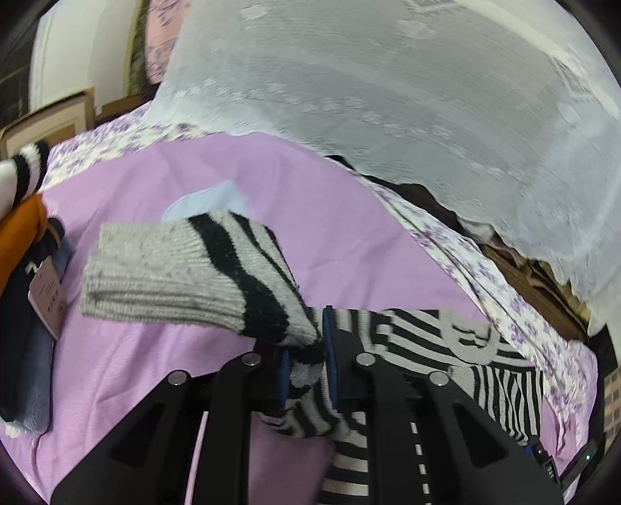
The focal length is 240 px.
> I want the depth gap: how far behind the spot at (297, 413) is the spot at (212, 131) in centimetres?
38.1 cm
> Between the spot at (271, 346) and the spot at (280, 181), what's closest to the camera?
the spot at (271, 346)
> For my depth test, please say which of the spot at (401, 449) and the spot at (173, 377) is the farther object.
the spot at (173, 377)
> If you measured straight from the spot at (173, 377) to the spot at (165, 328) with a ruler, what would you get in centimetres?
17.0 cm
> What's the depth to the spot at (165, 328) in centimetres?
19.8 cm
